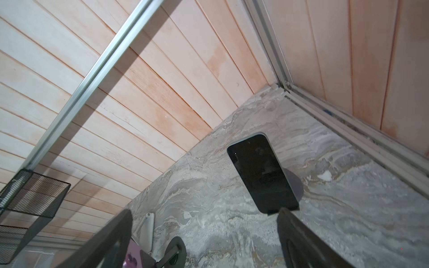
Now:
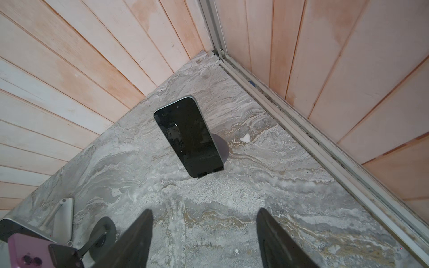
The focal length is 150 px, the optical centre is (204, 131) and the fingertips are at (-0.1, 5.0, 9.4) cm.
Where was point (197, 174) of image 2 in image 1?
[268, 211]
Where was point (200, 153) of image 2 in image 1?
[270, 186]
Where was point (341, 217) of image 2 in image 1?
out of view
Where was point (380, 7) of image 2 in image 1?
out of view
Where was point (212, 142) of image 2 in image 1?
[284, 176]
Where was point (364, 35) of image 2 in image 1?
out of view
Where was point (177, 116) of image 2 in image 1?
[248, 150]
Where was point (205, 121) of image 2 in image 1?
[275, 155]
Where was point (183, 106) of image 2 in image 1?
[254, 140]
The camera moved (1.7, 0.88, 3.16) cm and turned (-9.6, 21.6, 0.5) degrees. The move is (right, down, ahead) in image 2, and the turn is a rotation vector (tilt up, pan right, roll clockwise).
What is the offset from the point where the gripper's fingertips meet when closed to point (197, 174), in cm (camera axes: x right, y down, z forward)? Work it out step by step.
Same point in image 1: (268, 211)
Lens distortion: small
Without the rotation = (268, 211) rotated by (9.6, -21.6, -0.5) degrees = (206, 176)
Shift in x = 206 − 197 = 9 px, too small to triangulate
Depth by eye ≈ 29.0 cm
Right of the camera ≈ -1.2 cm
Down from the camera ≈ 7.9 cm
From the fingertips = (right, down, depth) − fingertips = (-1.2, 7.9, 29.0) − (-0.1, 5.0, 9.4) = (-1.1, 2.9, 19.6) cm
Is that point where the fingertips would close? no
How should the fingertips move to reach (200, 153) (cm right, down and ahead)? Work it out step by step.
Same point in image 1: (270, 186)
Lens distortion: small
Without the rotation = (270, 186) rotated by (9.6, -21.6, -0.5) degrees = (208, 155)
Shift in x = 208 − 200 = 8 px, too small to triangulate
Depth by eye ≈ 26.6 cm
Right of the camera ≈ -0.6 cm
Down from the camera ≈ 3.6 cm
From the fingertips = (right, down, depth) − fingertips = (-0.6, 3.6, 26.6) − (-0.1, 5.0, 9.4) = (-0.5, -1.4, 17.2) cm
Is that point where the fingertips would close? no
